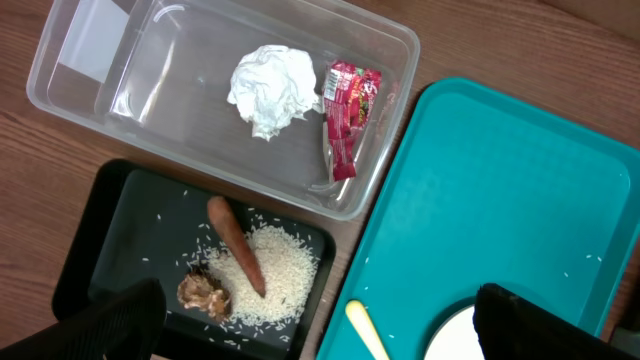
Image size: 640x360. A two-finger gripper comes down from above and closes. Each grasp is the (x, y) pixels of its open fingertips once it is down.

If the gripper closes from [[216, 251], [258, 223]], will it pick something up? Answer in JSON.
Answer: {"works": true}

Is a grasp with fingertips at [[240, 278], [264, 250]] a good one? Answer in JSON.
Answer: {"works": true}

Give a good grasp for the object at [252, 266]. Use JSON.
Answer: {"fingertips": [[228, 257], [258, 240]]}

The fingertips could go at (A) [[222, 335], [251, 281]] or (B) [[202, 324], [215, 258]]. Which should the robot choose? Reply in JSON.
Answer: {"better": "B", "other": "slips"}

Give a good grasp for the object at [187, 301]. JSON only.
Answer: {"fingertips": [[198, 314], [221, 271]]}

